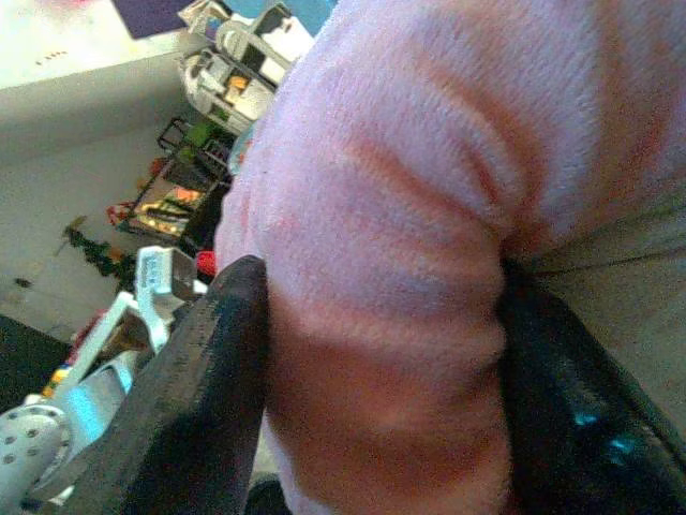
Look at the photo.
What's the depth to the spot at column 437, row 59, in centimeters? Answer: About 6.3 centimeters.
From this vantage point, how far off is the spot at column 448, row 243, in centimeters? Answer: About 6.6 centimeters.
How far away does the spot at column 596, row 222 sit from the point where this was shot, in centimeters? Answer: About 7.6 centimeters.
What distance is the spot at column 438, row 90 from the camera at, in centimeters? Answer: About 6.2 centimeters.
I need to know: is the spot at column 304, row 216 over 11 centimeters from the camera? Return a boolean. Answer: False
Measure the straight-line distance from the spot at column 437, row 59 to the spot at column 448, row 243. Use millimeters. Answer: About 27 millimeters.
